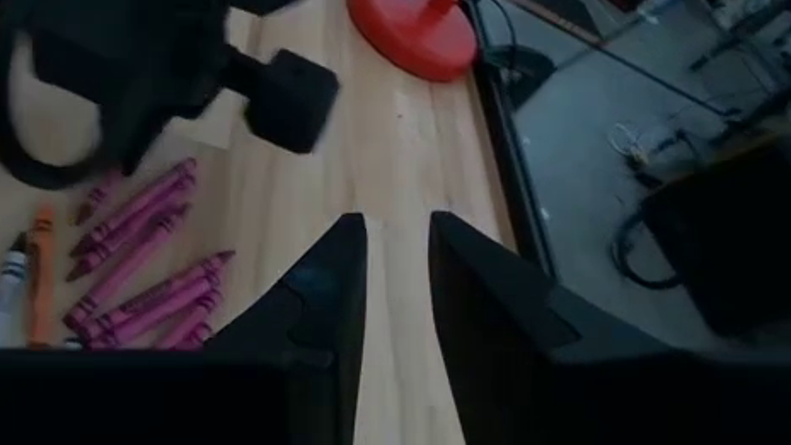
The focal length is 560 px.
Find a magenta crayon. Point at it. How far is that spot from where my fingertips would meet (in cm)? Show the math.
Where the fingertips would meet: at (398, 237), depth ≈ 10.9 cm
Magenta crayon: at (208, 268), depth ≈ 30.2 cm
Ahead = object depth − fingertip depth = 30.2 − 10.9 = 19.3 cm
Right of the fingertips ≈ -8.5 cm
Down from the fingertips ≈ 5.0 cm
Total distance = √(ahead² + right² + down²) = √(19.3² + (-8.5)² + 5.0²) = 21.7 cm
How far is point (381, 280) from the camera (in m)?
0.36
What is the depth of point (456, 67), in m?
0.54
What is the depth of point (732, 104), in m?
3.52
